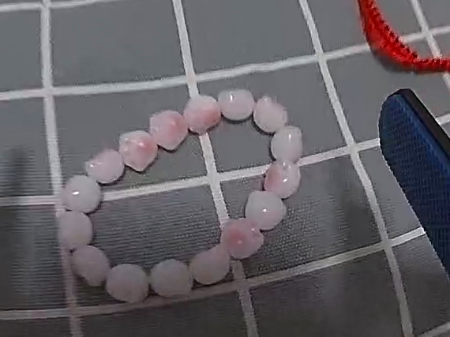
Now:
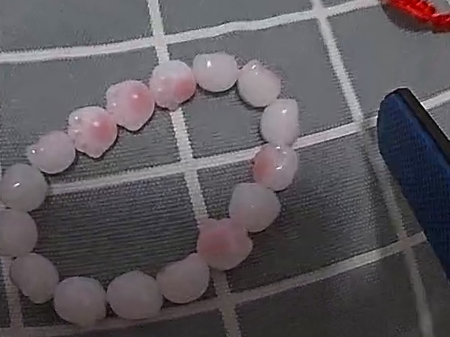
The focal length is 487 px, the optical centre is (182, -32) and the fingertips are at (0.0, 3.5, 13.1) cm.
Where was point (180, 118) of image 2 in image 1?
[206, 140]
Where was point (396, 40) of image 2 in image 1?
[384, 80]
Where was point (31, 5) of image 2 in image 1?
[85, 47]
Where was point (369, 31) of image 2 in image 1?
[361, 73]
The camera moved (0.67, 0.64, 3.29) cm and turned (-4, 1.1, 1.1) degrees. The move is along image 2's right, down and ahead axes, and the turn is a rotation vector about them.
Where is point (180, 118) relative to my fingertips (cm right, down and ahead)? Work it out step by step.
Same point in image 1: (206, 140)
Lens distortion: too large to triangulate
Depth ≈ 12.3 cm
Right of the camera = (x − centre x) × depth / focal length = (180 − 182) × 12.3 / 487 = -0.1 cm
Down from the camera = (y − centre y) × depth / focal length = (118 − (-32)) × 12.3 / 487 = 3.8 cm
Offset = (right, down, depth) − fingertips = (-0.1, 3.8, 12.3) − (0.0, 3.5, 13.1) = (-0.1, 0.3, -0.8) cm
If I closed now, would that point be between the fingertips? yes
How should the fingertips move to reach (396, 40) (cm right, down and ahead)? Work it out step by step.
Same point in image 1: (384, 80)
Lens distortion: too large to triangulate
Depth ≈ 13.9 cm
Right of the camera ≈ 6.6 cm
Down from the camera ≈ 2.2 cm
Offset = (right, down, depth) − fingertips = (6.6, 2.2, 13.9) − (0.0, 3.5, 13.1) = (6.6, -1.3, 0.8) cm
If I closed now, would that point be between the fingertips? no
